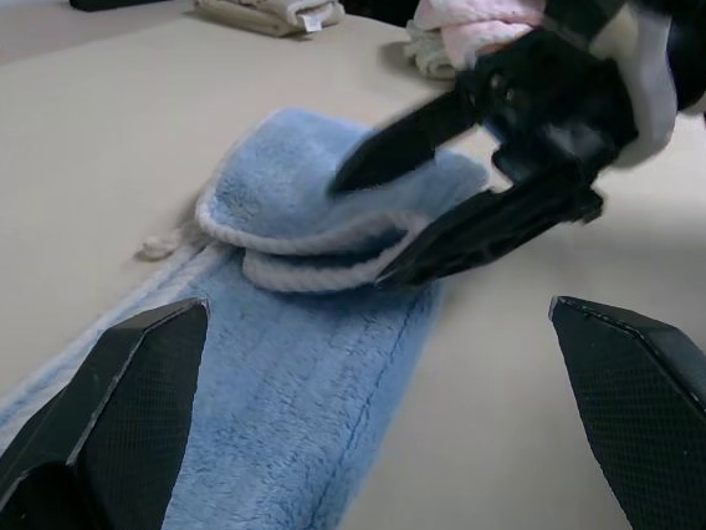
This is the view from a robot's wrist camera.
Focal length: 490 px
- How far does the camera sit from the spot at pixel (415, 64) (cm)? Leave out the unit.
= 53.9
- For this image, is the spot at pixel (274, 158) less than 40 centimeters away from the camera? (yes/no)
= yes
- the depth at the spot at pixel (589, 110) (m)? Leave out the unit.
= 0.190
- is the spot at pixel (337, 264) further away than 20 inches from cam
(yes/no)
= no
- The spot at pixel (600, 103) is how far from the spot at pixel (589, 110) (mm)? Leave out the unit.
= 4
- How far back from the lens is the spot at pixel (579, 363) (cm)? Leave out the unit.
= 9.1
